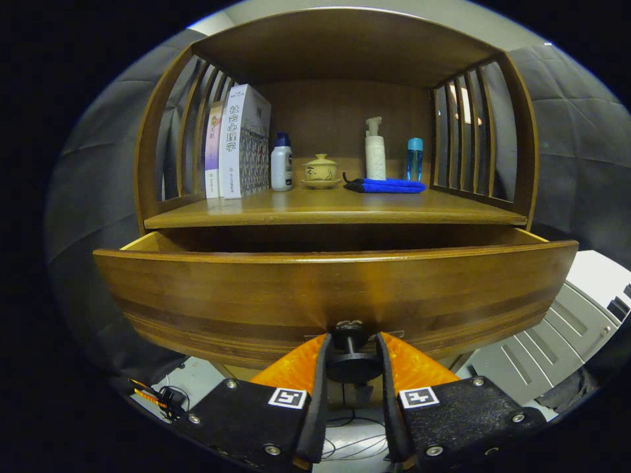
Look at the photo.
How far are the surface at (392,170) and the surface at (203,190) from each other? Report lengths in millimetres.
497 millimetres
How far away does the surface at (392,170) sit from the point where this was shot? Report lengths in millimetres.
565 millimetres
Guess how far the surface at (393,280) is from the lens. Report lengths in millimetres.
107 millimetres
Is the surface at (434,186) further back in the scene than the surface at (204,290)? Return a boolean.
True
What's the z-distance of the surface at (423,121) from the camera? Report lengths in millimetres.
498 millimetres
The surface at (515,223) and the surface at (203,190): which of them is farther from the lens?
The surface at (203,190)
